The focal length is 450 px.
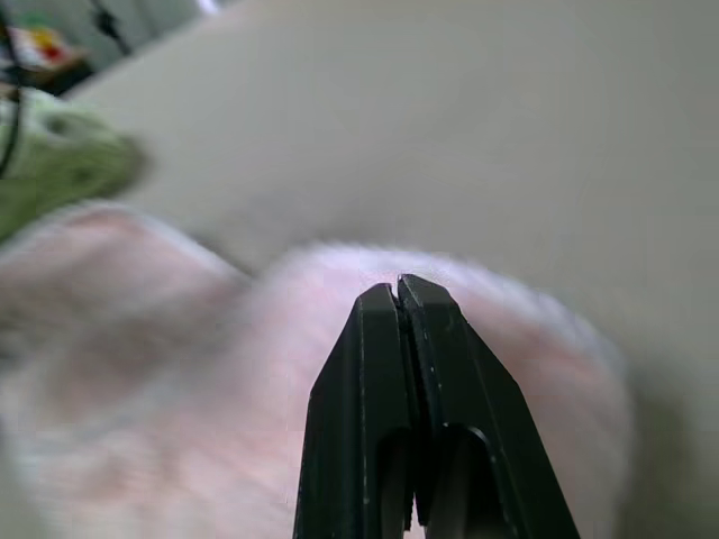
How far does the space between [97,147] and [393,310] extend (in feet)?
1.222

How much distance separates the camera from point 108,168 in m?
0.368

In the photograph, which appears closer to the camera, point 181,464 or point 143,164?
point 181,464

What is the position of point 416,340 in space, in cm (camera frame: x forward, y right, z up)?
(7.3, 1.0, -1.2)

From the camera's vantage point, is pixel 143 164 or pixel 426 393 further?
pixel 143 164

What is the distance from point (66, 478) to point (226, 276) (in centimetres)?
10.5

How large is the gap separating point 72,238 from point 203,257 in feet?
0.365

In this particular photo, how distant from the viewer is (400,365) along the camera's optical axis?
6.7 cm

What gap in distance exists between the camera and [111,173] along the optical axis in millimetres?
370

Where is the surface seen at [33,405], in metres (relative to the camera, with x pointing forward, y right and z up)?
(0.193, -0.144, -0.061)

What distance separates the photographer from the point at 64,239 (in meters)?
0.284

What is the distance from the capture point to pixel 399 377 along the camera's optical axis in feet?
0.212

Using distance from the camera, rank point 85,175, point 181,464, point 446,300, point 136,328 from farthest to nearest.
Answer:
point 85,175
point 136,328
point 181,464
point 446,300

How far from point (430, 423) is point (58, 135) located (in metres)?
0.384

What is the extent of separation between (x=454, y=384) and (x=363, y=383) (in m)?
0.013

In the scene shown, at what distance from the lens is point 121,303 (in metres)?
0.231

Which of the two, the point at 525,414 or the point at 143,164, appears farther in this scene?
the point at 143,164

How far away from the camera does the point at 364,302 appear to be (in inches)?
3.22

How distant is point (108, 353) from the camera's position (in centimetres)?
20.6

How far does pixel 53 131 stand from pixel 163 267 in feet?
0.612

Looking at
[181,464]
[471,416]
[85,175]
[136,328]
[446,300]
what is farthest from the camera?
[85,175]

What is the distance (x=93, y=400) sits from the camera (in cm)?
18.6

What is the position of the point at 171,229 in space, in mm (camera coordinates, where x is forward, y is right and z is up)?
(275, -116, 24)
